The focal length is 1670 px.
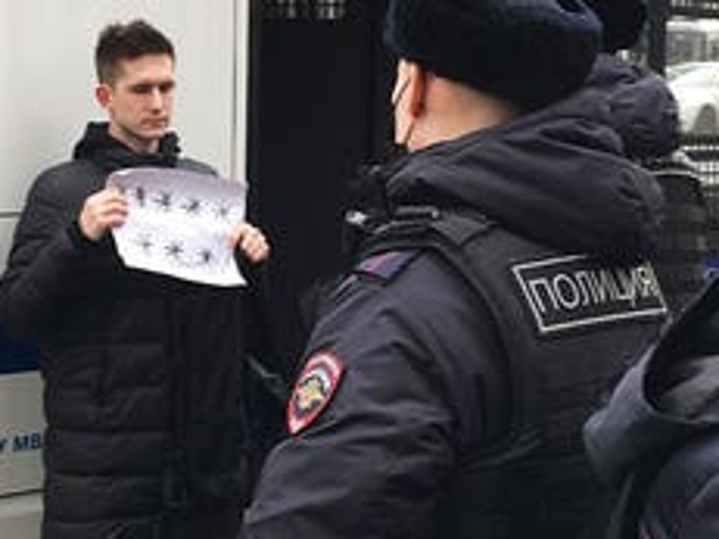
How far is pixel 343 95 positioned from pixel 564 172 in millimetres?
2992

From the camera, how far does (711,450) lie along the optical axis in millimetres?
1758

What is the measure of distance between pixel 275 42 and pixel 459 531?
309 cm

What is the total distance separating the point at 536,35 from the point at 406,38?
0.21 meters

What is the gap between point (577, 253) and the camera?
2611 mm

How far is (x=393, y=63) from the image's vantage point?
212 inches

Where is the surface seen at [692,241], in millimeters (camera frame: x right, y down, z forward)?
(854, -75, 4486)

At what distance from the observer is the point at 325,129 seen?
5496 mm

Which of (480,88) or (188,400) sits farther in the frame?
(188,400)

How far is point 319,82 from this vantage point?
5.47m

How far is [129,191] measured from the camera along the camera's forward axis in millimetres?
3591

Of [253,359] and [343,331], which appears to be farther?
[253,359]

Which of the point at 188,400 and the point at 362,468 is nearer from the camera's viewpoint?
the point at 362,468

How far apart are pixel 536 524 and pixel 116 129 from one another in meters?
1.57

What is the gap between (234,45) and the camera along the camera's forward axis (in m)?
4.07

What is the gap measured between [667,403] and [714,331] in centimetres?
13

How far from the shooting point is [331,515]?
2.30 metres

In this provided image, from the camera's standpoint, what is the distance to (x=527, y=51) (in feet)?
8.54

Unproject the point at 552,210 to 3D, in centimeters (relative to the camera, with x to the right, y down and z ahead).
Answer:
(28, -9, 255)

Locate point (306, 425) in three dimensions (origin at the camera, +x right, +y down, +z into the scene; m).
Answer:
(-0.08, 0.22, 2.38)

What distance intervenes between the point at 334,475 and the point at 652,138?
6.70ft
